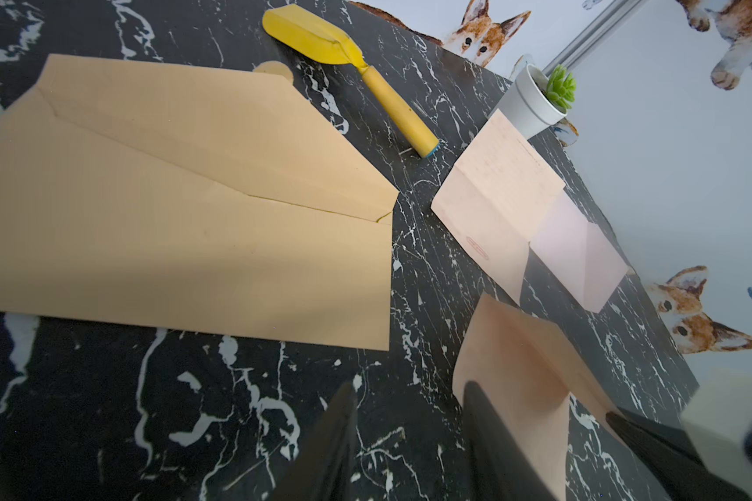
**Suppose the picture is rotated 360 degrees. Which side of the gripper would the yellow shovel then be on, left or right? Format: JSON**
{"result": "left"}

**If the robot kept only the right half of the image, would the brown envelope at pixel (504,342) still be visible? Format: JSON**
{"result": "yes"}

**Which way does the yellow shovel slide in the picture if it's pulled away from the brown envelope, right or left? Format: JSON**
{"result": "left"}

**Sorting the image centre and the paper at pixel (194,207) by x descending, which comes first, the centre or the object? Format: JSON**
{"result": "the centre"}

